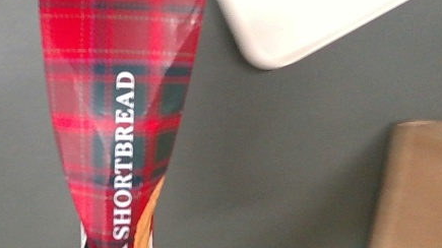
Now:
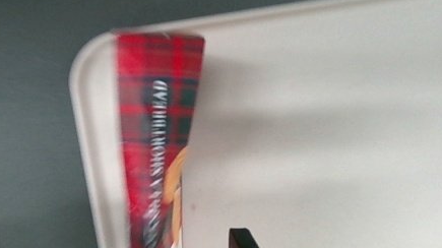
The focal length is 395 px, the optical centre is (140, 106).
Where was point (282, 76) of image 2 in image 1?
out of view
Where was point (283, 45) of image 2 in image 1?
out of view
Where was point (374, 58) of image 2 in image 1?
out of view
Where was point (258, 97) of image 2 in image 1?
out of view
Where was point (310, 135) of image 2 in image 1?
out of view
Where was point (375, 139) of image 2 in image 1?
out of view
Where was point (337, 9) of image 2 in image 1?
out of view
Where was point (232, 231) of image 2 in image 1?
on the gripper
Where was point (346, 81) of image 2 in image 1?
out of view
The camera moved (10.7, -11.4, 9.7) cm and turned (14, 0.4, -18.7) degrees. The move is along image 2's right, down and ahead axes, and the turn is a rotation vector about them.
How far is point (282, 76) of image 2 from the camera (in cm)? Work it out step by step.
Match in image 1: out of view, so can't triangulate
Depth by eye ≈ 27.1 cm
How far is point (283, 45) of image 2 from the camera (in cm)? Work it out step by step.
Match in image 1: out of view, so can't triangulate
Depth by eye ≈ 26.9 cm
